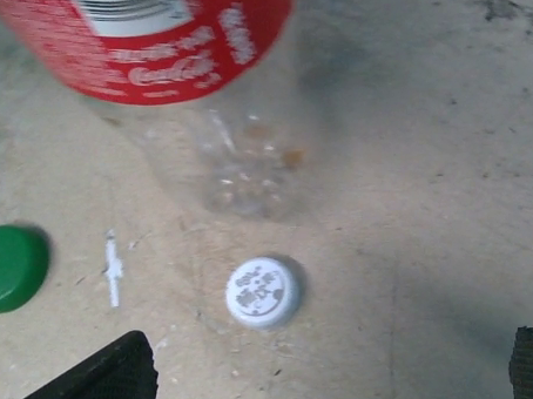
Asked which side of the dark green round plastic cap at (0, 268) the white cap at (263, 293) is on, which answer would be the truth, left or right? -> right
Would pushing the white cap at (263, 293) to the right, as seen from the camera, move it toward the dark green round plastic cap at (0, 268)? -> no
